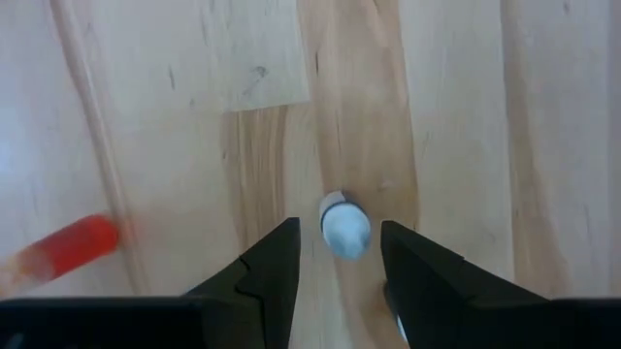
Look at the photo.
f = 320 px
Operator: If the red tube were in the middle of the frame, which direction, right or left, would the camera turn to put the small pale bottle at pixel (344, 225) there instead?
Robot: right
Operator: If we want the red tube and the small pale bottle at pixel (344, 225) less likely to touch, which way should the small pale bottle at pixel (344, 225) be nudged sideways in the picture, right or left?
Robot: right
